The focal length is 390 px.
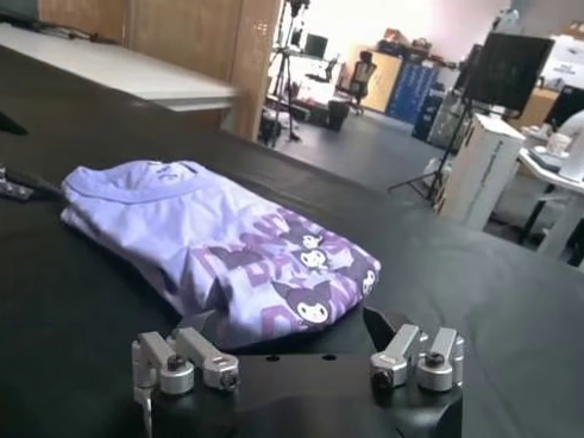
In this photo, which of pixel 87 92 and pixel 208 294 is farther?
pixel 87 92

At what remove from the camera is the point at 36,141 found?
50.2 cm

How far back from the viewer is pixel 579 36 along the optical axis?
5.156 metres

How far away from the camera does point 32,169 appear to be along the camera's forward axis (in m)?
0.433

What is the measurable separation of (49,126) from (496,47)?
2088mm

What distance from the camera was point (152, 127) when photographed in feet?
2.202

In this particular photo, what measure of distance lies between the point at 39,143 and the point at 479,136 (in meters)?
1.247

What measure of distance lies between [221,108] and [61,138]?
81.9 centimetres

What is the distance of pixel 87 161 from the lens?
48.5cm

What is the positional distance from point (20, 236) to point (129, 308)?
131mm

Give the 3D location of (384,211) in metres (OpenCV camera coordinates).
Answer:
(0.136, -0.011, 0.586)

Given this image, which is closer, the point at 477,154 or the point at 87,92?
the point at 87,92

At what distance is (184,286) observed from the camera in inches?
10.40

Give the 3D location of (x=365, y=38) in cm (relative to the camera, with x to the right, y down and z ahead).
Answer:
(106.7, -263.0, 579.1)

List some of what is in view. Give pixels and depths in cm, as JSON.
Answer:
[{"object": "printed T-shirt", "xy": [225, 239], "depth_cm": 32.8}]

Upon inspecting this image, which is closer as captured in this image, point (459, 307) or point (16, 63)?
point (459, 307)

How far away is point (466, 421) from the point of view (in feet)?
0.877

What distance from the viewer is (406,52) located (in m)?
5.733
